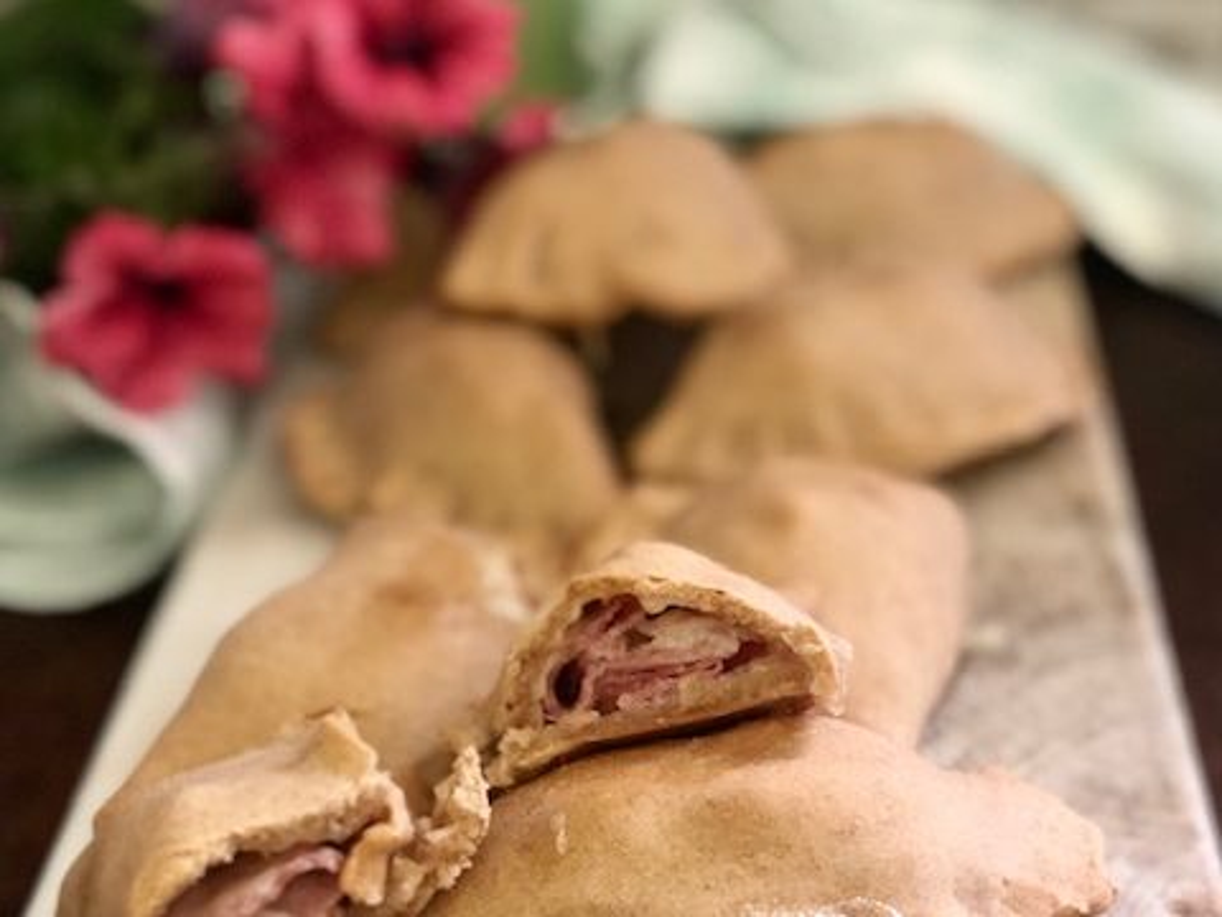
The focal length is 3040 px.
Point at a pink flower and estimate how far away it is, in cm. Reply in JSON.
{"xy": [159, 309], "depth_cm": 88.6}
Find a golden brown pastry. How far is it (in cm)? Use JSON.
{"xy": [861, 378], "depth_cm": 87.7}
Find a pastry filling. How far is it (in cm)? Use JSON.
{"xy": [640, 655], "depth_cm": 67.9}
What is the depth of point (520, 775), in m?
0.69
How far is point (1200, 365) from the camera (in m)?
0.96
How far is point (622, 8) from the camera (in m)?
1.02
